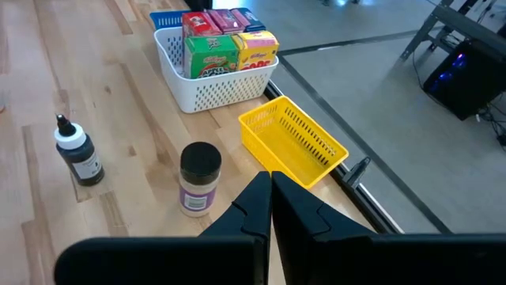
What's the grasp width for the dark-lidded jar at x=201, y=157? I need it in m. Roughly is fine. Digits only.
0.04
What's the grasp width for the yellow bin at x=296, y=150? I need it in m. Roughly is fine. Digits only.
0.11
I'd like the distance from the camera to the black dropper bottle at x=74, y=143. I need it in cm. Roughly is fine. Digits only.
28
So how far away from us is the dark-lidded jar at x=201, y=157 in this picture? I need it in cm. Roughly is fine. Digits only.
28
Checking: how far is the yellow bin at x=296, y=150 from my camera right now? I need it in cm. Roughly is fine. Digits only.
46
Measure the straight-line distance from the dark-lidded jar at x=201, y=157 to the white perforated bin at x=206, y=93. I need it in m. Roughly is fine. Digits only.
0.17
